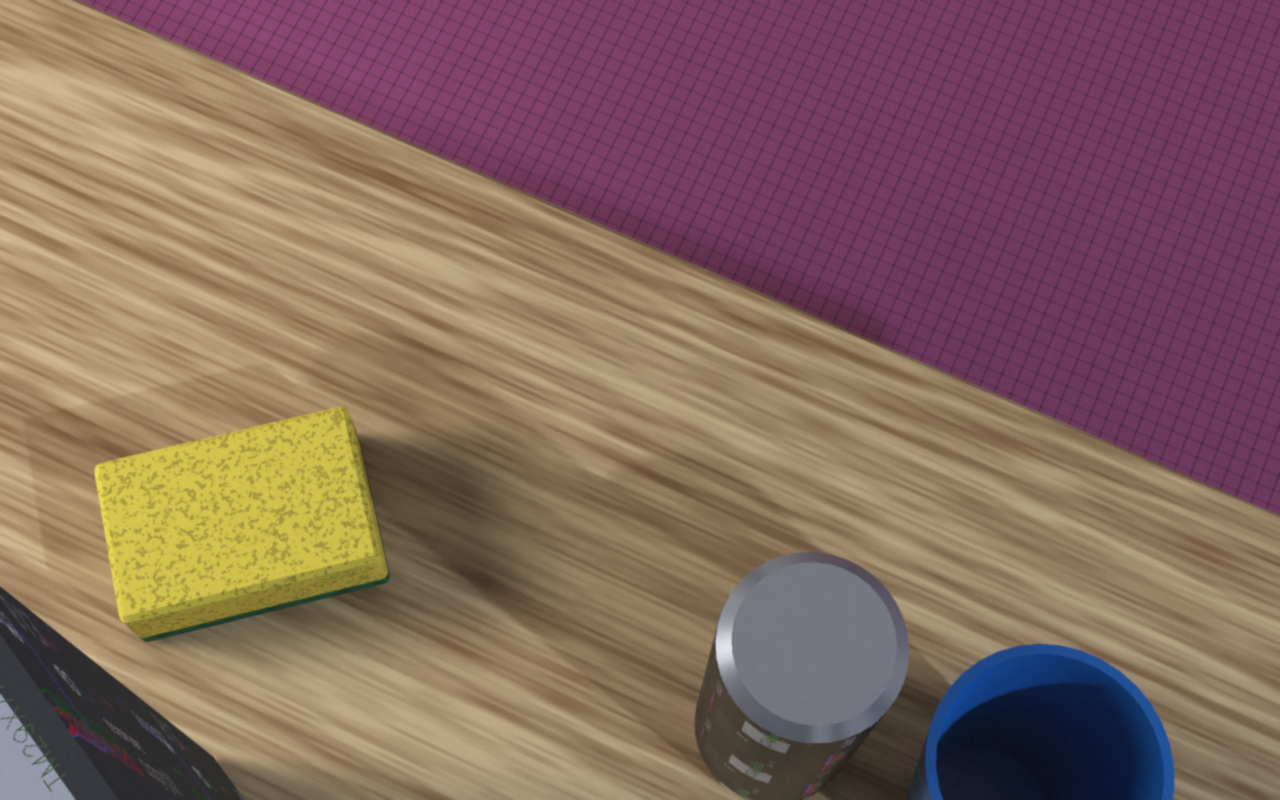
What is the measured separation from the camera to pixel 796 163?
1591 mm

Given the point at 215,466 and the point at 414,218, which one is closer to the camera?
the point at 215,466

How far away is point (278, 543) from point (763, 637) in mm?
190

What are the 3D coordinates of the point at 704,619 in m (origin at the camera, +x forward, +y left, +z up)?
(0.646, -0.022, -0.076)

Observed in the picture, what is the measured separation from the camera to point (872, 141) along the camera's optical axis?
1599 mm

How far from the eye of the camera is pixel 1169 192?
1588mm

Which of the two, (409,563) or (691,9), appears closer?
(409,563)

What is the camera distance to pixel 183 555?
61.7 centimetres

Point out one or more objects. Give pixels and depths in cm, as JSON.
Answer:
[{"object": "sponge", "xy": [240, 524], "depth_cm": 62.1}]

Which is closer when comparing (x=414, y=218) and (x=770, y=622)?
(x=770, y=622)

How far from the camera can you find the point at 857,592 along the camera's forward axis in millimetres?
512

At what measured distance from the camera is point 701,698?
0.584 metres

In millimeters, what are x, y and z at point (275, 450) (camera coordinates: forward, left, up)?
(630, 123, -17)

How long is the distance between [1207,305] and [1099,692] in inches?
42.28

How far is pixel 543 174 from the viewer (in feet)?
5.194

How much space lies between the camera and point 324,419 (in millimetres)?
634

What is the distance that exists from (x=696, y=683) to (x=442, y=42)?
1083mm
